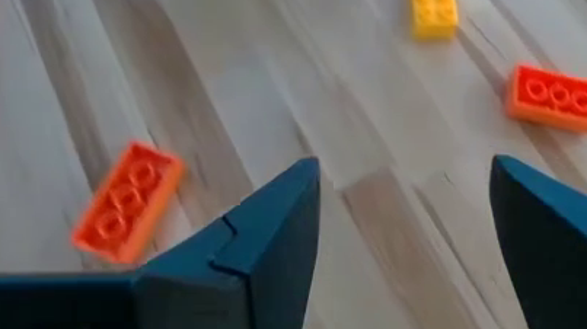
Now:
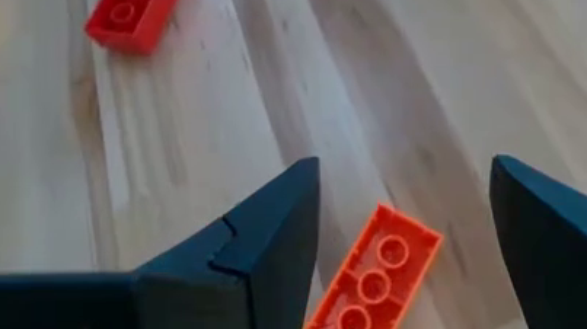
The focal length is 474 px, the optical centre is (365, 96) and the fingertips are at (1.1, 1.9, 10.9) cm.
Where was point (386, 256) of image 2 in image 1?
[139, 178]
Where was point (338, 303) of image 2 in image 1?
[103, 214]
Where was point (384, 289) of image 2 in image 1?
[135, 200]
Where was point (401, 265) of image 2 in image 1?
[149, 183]
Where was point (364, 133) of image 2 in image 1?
[134, 96]
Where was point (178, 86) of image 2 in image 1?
out of view
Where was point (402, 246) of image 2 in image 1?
[150, 170]
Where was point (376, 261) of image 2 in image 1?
[131, 182]
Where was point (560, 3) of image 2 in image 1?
out of view
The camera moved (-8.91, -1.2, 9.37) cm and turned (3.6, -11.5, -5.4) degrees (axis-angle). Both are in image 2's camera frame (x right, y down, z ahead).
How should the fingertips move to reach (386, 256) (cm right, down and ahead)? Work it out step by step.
Match in image 1: (139, 178)
Lens distortion: small
Without the rotation = (139, 178) rotated by (-3.6, 11.5, 5.4) degrees = (238, 186)
Disparity in x = 238 - 386 = -148 px
Pixels from centre = 238 - 365 = -127 px
Depth = (focal length * move right - pixels from centre * move ahead) / disparity = (474 * (-8.91) - (-127) * 9.37) / (-148) = (-4223.34 - (-1189.99)) / (-148) = -3033.35 / (-148) = 20.5 cm
Right of the camera = (x - centre x) * depth / focal length = (386 - 365) * 20.5 / 474 = 0.9 cm
Down from the camera = (y - centre y) * depth / focal length = (256 - 96) * 20.5 / 474 = 6.9 cm
Offset = (right, down, depth) - fingertips = (0.9, 6.9, 20.5) - (1.1, 1.9, 10.9) = (-0.2, 5.0, 9.6) cm
Between the fingers? no
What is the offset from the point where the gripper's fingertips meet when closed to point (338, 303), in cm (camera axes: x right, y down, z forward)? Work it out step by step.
Match in image 1: (103, 214)
Lens distortion: small
Without the rotation = (103, 214) rotated by (-3.6, 11.5, 5.4) degrees = (203, 215)
Disparity in x = 203 - 338 = -135 px
Pixels from centre = 203 - 365 = -162 px
Depth = (focal length * move right - pixels from centre * move ahead) / disparity = (474 * (-8.91) - (-162) * 9.37) / (-135) = (-4223.34 - (-1517.94)) / (-135) = -2705.4 / (-135) = 20.0 cm
Right of the camera = (x - centre x) * depth / focal length = (338 - 365) * 20.0 / 474 = -1.1 cm
Down from the camera = (y - centre y) * depth / focal length = (303 - 96) * 20.0 / 474 = 8.7 cm
Offset = (right, down, depth) - fingertips = (-1.1, 8.7, 20.0) - (1.1, 1.9, 10.9) = (-2.2, 6.8, 9.1) cm
Between the fingers? no
